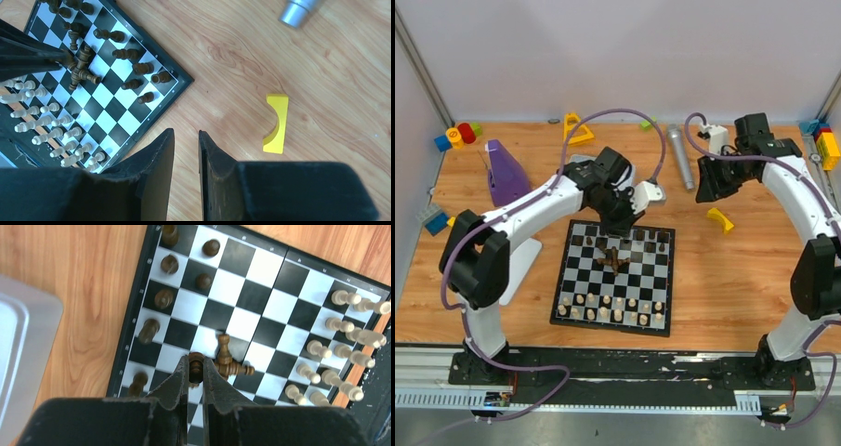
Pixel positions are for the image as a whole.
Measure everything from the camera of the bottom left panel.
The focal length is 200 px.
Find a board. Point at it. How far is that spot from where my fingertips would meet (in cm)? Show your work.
Where the fingertips would meet: pixel (197, 361), depth: about 14.9 cm
Board: pixel (269, 301), depth: about 22.0 cm
Forward = object depth - fingertip depth = 22.0 - 14.9 = 7.1 cm
Right of the fingertips: about 8.0 cm
Down from the fingertips: about -5.7 cm
Total distance = sqrt(forward^2 + right^2 + down^2) = sqrt(7.1^2 + 8.0^2 + (-5.7)^2) = 12.1 cm
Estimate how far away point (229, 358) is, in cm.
21.8
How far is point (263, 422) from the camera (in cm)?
3.3
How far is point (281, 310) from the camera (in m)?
0.223
